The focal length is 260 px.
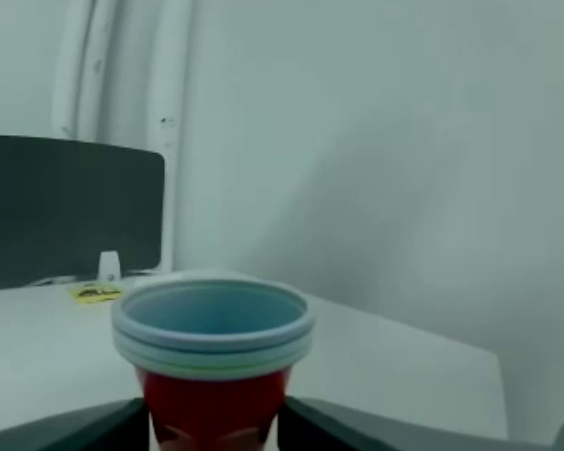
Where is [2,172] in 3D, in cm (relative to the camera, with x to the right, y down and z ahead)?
(-40.5, -10.5, 25.3)

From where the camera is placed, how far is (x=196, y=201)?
0.696 metres

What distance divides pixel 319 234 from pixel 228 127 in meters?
0.406

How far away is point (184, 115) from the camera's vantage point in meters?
0.660

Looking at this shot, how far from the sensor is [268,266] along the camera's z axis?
0.651m

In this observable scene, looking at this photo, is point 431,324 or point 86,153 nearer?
point 86,153

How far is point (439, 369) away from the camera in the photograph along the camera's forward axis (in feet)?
0.851

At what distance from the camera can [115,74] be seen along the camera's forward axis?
0.495 meters

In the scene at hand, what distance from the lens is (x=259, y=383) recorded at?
67mm

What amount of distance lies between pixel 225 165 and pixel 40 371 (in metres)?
0.668

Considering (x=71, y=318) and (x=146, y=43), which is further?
(x=146, y=43)

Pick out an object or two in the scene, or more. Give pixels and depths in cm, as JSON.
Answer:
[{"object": "small yellow tag", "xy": [96, 292], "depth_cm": 31.7}, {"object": "cup", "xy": [213, 420], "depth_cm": 6.2}]

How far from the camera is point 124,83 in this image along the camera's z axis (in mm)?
513

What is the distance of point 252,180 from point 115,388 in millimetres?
594

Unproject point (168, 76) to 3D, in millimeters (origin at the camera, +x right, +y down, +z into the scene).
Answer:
(-233, -346, 522)

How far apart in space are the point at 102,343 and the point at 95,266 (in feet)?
0.787

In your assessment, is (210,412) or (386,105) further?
(386,105)

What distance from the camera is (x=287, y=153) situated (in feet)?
2.106
